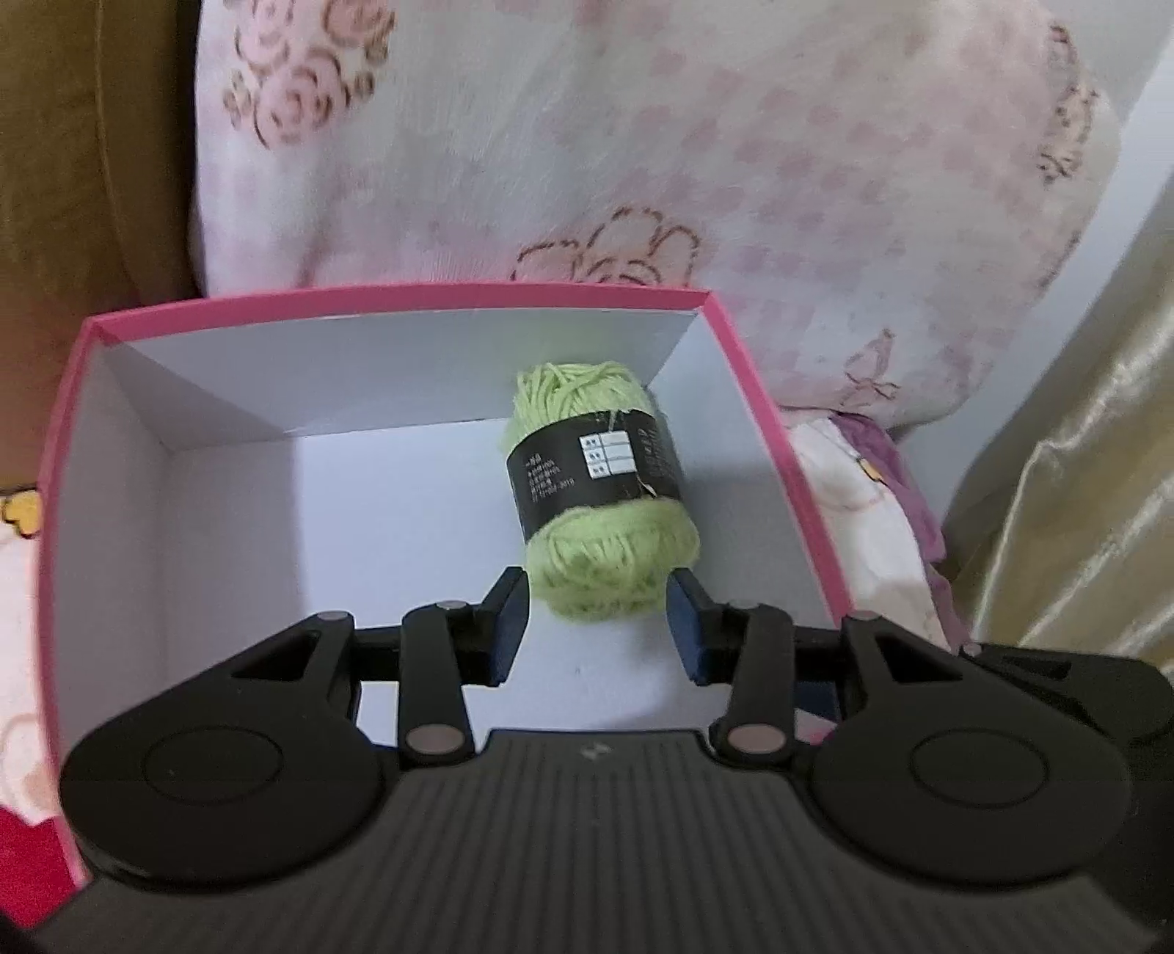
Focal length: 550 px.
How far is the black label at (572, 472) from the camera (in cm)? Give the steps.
Actual size ≈ 7.0 cm
Endpoints: (513, 489), (663, 447)
Size in the image = √((663 - 513)² + (489 - 447)²) = 156 px
Depth = focal length × actual size / size in the image = 550 × 7.0 / 156 = 24.7 cm
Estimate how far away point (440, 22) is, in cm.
13.0
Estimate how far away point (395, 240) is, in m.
0.19
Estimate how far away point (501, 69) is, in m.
0.15
